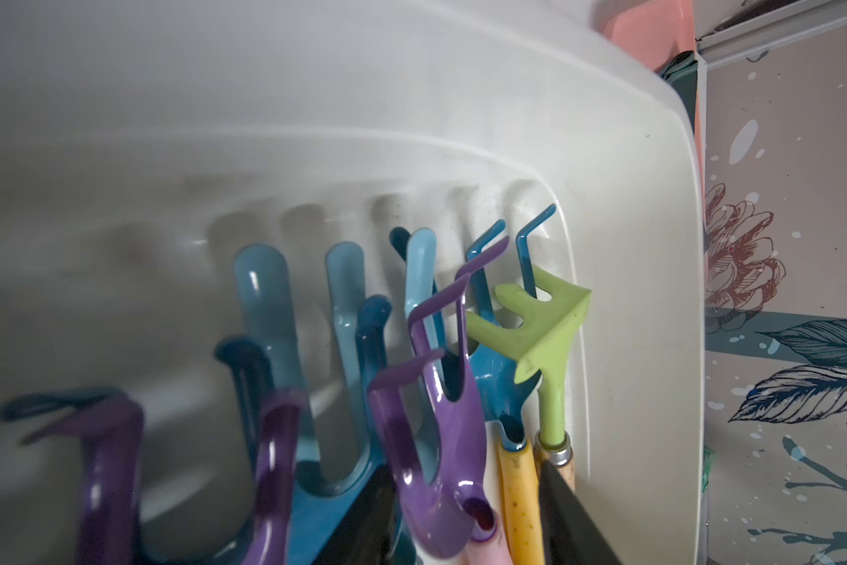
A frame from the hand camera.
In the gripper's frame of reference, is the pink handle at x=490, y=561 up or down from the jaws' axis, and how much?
7.4 centimetres down
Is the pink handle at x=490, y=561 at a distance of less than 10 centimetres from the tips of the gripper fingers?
yes
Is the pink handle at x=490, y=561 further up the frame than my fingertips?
no
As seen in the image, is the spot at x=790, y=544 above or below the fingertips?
below
